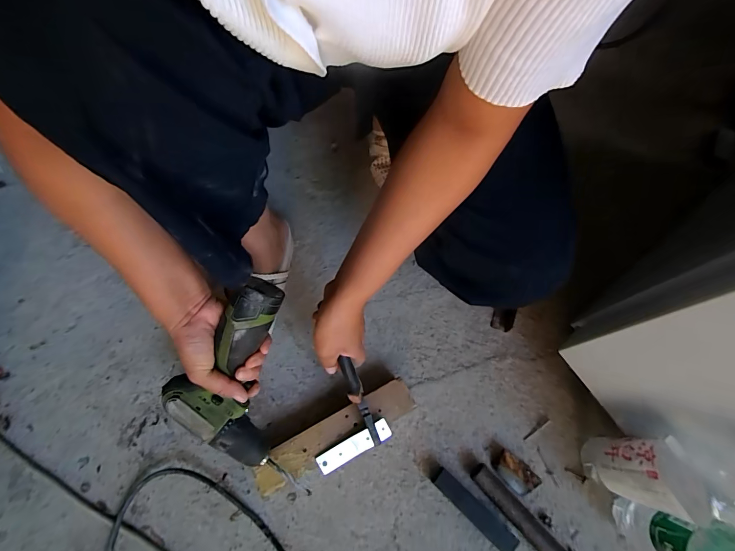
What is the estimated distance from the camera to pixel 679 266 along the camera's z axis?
0.667m

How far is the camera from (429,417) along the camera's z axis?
0.515 m

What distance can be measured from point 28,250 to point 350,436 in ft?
1.977

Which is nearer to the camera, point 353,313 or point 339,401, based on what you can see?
point 353,313

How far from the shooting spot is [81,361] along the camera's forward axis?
52.0 cm

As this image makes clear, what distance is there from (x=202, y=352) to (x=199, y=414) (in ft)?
0.250

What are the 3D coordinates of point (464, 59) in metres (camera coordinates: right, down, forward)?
(0.067, -0.148, 0.245)

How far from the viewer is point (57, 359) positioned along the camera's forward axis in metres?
0.520

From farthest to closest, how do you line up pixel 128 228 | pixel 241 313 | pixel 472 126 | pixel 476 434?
1. pixel 476 434
2. pixel 241 313
3. pixel 128 228
4. pixel 472 126

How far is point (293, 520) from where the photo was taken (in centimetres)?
46.3

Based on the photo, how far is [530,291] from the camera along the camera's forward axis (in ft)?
1.210

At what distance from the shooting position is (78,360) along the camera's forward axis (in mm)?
521

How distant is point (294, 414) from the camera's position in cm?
51.0

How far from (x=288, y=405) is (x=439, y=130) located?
1.359 feet

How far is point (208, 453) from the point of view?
19.14 inches

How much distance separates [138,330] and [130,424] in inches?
5.29

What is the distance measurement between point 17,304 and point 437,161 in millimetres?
662

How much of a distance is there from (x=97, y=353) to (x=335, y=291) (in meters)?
0.406

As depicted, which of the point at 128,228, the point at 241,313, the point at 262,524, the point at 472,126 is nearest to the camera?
the point at 472,126

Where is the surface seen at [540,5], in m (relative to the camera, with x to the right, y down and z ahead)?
(0.088, -0.137, 0.180)

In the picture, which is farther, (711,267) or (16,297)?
(16,297)

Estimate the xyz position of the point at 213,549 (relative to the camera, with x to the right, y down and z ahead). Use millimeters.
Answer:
(-192, 342, 445)
